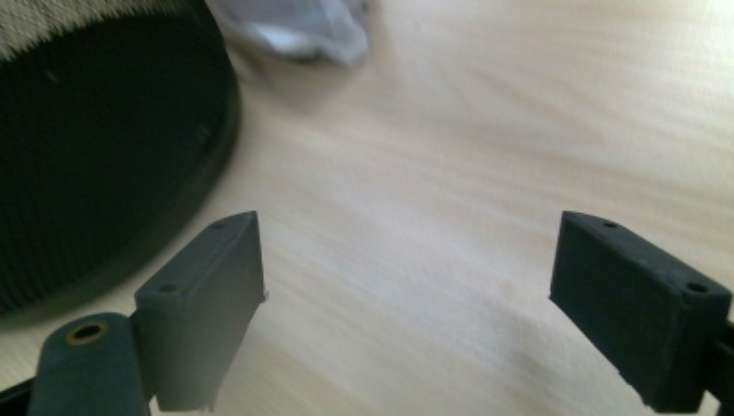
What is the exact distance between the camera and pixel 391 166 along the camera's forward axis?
20.6cm

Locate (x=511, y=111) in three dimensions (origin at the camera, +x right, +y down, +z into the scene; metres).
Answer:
(0.077, -0.051, 0.209)

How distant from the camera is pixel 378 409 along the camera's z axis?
0.148 meters

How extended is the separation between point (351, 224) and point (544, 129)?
109mm

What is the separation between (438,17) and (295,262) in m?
0.185

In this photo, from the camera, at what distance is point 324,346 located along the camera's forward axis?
165 mm

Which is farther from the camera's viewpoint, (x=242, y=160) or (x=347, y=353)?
(x=242, y=160)

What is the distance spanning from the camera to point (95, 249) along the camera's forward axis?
19.5cm

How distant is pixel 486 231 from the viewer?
0.178m

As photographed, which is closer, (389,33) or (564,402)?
(564,402)

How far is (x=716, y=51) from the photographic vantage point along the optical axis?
0.668ft

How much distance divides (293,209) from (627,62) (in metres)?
0.196

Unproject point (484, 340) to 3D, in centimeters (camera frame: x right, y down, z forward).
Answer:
(4.6, 5.2, 15.4)

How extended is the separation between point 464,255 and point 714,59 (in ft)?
0.561

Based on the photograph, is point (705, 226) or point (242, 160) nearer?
point (705, 226)

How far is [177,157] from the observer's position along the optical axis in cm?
21.8

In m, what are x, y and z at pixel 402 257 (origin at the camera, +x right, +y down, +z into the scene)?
(0.016, 0.022, 0.179)

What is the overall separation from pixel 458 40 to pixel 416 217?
12.6 centimetres

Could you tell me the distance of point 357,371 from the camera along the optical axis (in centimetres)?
15.7

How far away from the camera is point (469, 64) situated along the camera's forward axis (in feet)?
0.760

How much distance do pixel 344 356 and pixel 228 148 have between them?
0.136 metres
